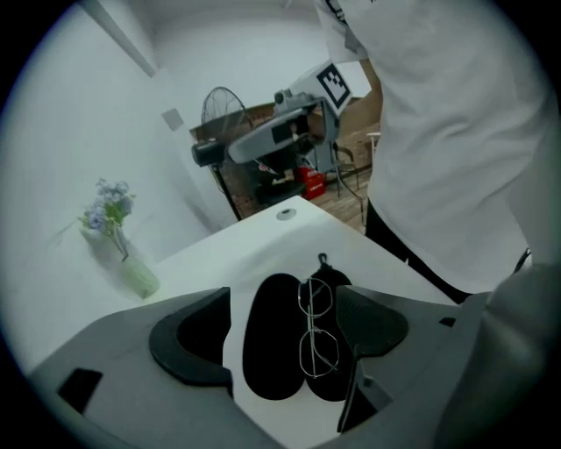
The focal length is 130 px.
Hey, which is nearer the camera, pixel (364,155) or the case located at (275,346)?
Answer:
case located at (275,346)
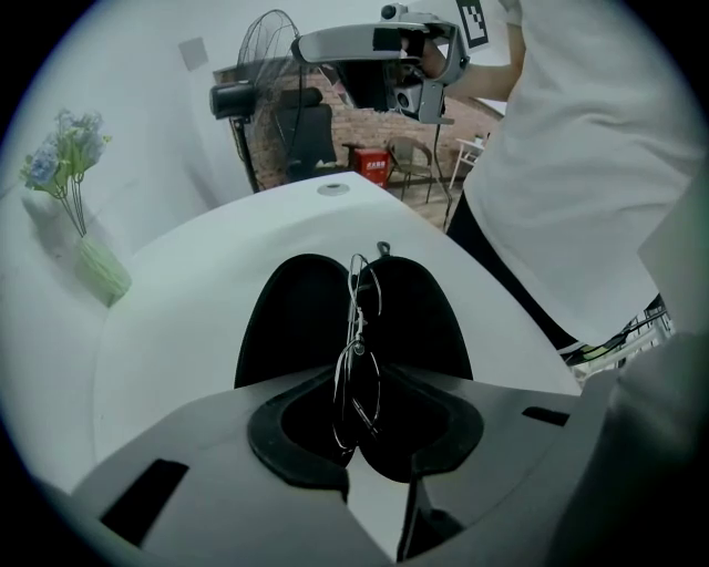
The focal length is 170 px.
Hey, which is nearer the camera, pixel (230,382) or pixel (264,146)?
Answer:
pixel (230,382)
